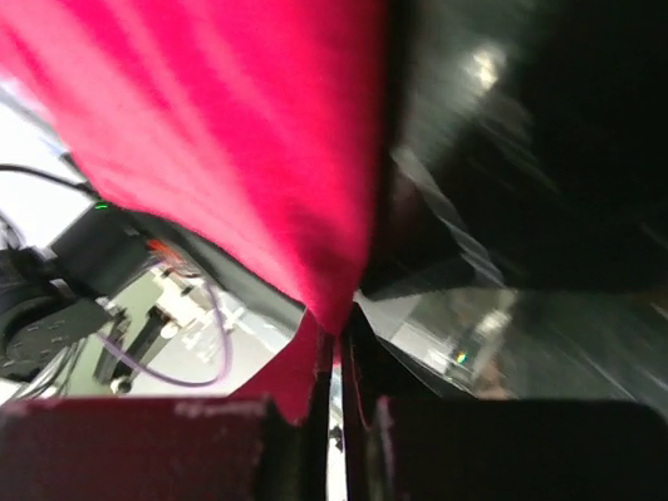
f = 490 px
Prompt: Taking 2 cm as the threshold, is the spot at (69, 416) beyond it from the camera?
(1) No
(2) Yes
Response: 2

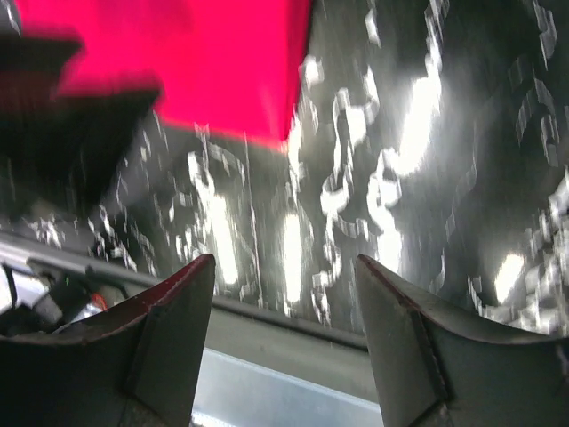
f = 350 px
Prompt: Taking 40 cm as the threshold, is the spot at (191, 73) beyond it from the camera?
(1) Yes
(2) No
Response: 2

